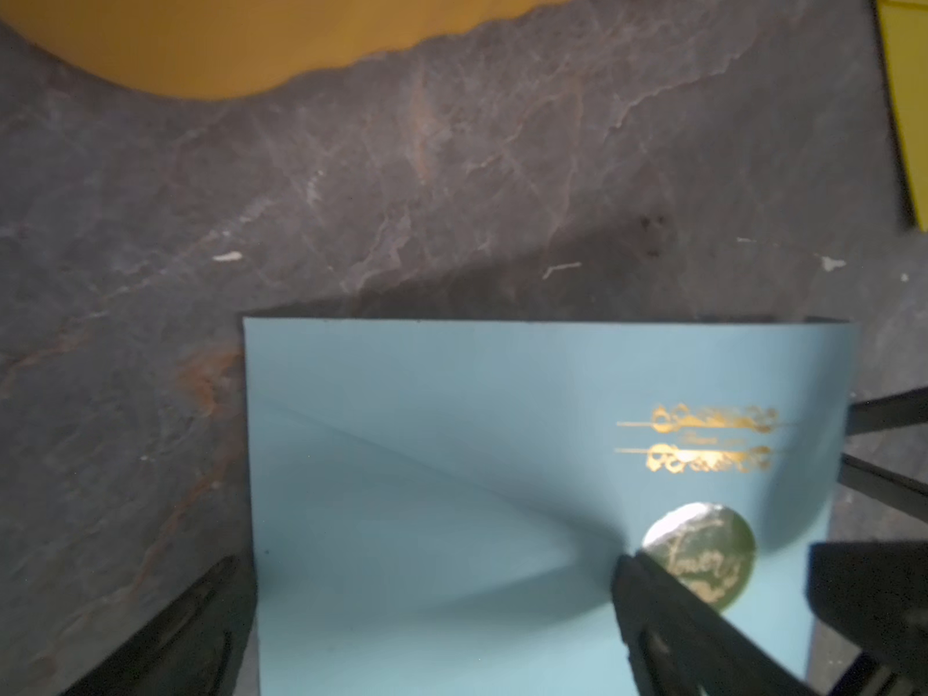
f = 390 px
Given the gripper's current pointing direction, how far ahead of the fingertips is the light blue paper envelope? Tell me briefly.
About 15 mm.
Before grasping the light blue paper envelope, what lateral and vertical alignment move is needed? Answer in a sentence.
Move 7 mm right and 10 mm up to align with the light blue paper envelope.
